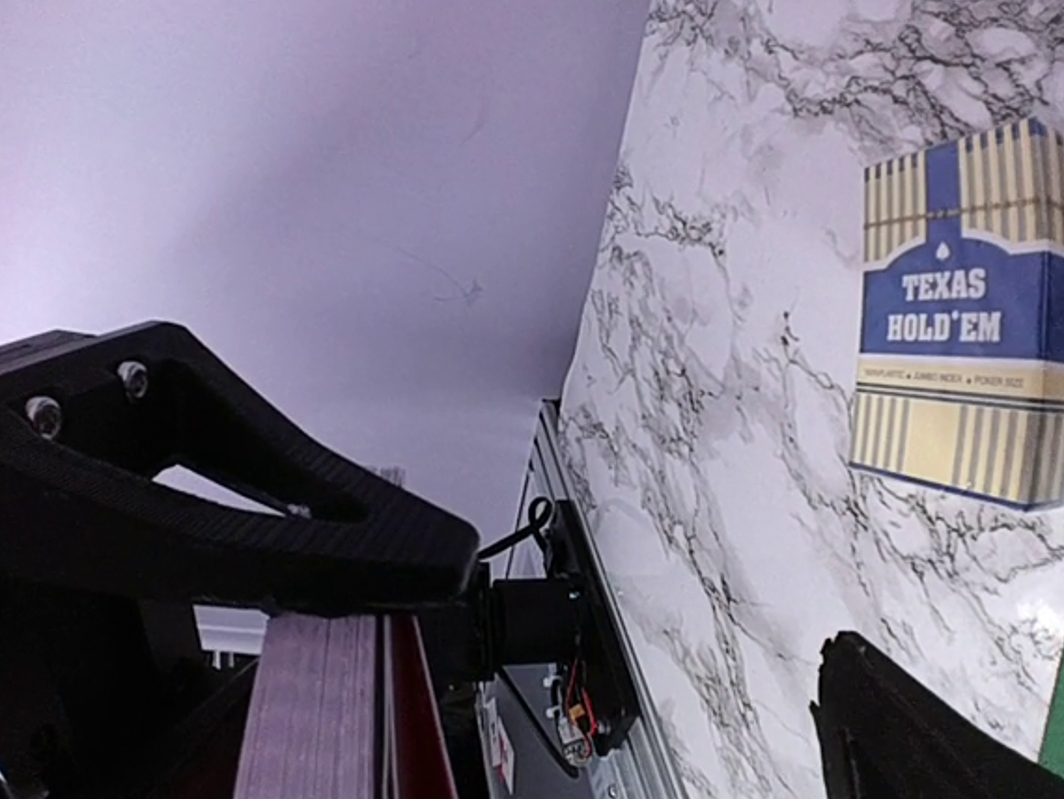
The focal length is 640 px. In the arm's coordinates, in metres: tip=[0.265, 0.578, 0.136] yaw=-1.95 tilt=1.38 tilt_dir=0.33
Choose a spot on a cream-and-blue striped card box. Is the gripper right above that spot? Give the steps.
Cream-and-blue striped card box: pixel (973, 267)
Where the gripper would land: (1021, 609)
Gap right in the image ~ 0.019 m, after correcting for the viewing angle (in raw pixels, the point is left of the landing spot)
Gap up in the image ~ 0.082 m
Image right, in the arm's axes = (cos(yaw), sin(yaw)) = (cos(-1.95), sin(-1.95)) = (-0.370, -0.929)
Image up, in the arm's axes = (-sin(yaw), cos(yaw)) = (0.929, -0.370)
Move = gap right * image right + gap up * image up = 0.019 * (-0.370, -0.929) + 0.082 * (0.929, -0.370) = (0.069, -0.048) m
New position = tip + move = (0.265, 0.578) + (0.069, -0.048) = (0.334, 0.530) m
Length of the move = sqrt(0.069**2 + (-0.048)**2) = 0.084 m
Lined up (within 0.02 m)? 0.084 >= 0.02, so no
